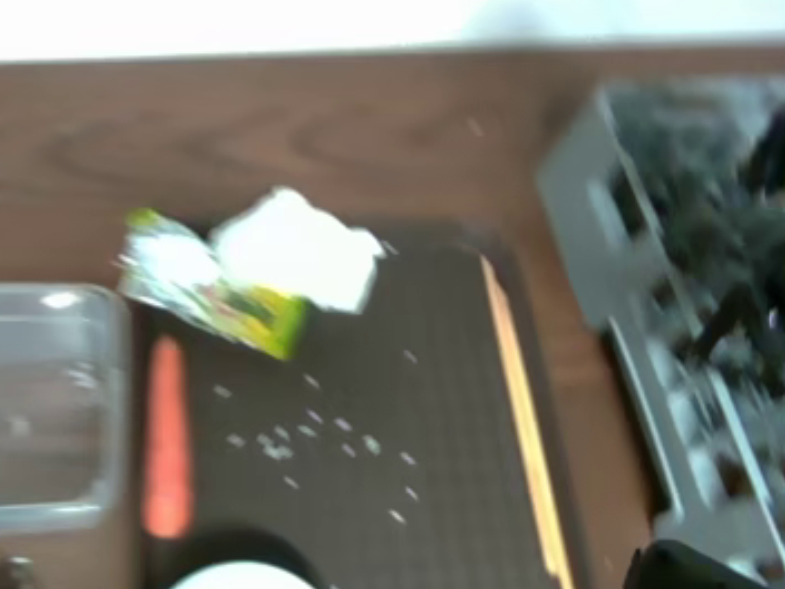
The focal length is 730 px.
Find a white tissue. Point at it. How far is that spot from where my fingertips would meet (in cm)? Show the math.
Where the fingertips would meet: pixel (280, 580), depth ≈ 9.5 cm
White tissue: pixel (291, 253), depth ≈ 53.1 cm
Forward = object depth − fingertip depth = 53.1 − 9.5 = 43.6 cm
Right of the fingertips ≈ 0.3 cm
Down from the fingertips ≈ -8.6 cm
Total distance = √(forward² + right² + down²) = √(43.6² + 0.3² + (-8.6)²) = 44.4 cm
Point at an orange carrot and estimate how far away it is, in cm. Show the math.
Pixel: (166, 449)
Opposite edges: (168, 338), (168, 536)
Apparent size = 536 − 338 = 198 px
Physical size ≈ 13.5 cm
Distance from the camera = focal length × physical size ÷ apparent size = 730 × 13.5 ÷ 198 = 49.8 cm
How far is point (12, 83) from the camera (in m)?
0.600
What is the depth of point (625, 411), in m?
0.548
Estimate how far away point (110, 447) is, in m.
0.456
